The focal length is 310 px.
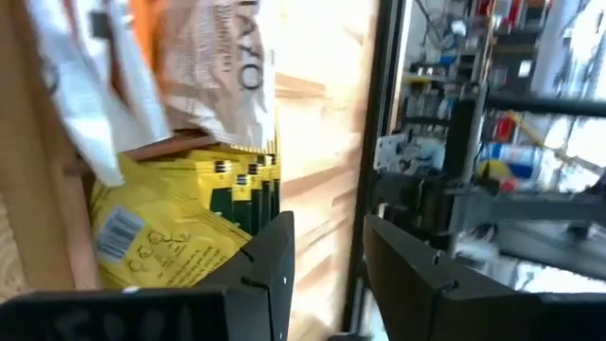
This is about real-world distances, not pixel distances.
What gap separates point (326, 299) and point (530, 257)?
1.690ft

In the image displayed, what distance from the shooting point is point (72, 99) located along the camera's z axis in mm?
73

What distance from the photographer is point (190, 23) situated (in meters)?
0.123

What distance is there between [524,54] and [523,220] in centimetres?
473.5

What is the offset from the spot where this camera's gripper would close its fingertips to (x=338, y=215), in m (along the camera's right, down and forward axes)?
(0.037, 0.041, 0.332)

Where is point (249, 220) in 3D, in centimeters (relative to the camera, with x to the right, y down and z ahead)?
(-2.4, 2.0, 13.0)

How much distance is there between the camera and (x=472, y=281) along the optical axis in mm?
61

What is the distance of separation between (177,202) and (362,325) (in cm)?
56.6

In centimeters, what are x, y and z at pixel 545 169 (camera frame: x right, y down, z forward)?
(73.3, -1.4, 92.5)

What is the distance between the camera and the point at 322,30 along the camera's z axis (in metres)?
0.314

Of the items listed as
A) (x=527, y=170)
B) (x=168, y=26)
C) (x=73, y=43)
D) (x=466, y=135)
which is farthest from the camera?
(x=527, y=170)

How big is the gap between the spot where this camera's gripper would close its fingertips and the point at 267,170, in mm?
41

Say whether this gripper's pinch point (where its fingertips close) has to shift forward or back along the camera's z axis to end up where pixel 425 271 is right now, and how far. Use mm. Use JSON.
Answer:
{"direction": "back", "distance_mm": 43}

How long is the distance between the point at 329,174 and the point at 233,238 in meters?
0.279

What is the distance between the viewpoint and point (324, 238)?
0.415m

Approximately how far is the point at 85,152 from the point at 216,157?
5.2cm

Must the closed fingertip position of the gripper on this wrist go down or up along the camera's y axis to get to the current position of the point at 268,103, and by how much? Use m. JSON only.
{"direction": "up", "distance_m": 0.047}

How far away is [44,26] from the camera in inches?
2.57

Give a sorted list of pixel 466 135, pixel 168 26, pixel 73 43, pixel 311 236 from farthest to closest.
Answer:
pixel 466 135, pixel 311 236, pixel 168 26, pixel 73 43

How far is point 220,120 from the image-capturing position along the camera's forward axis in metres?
0.131

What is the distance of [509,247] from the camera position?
0.696 metres

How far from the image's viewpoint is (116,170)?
79 mm

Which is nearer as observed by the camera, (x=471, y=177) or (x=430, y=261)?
(x=430, y=261)

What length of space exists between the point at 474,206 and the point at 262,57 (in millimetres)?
415

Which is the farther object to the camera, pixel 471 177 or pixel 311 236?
pixel 471 177

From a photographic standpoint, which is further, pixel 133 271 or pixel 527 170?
pixel 527 170

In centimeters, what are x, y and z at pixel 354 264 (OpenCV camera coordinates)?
(8.4, 15.6, 52.4)
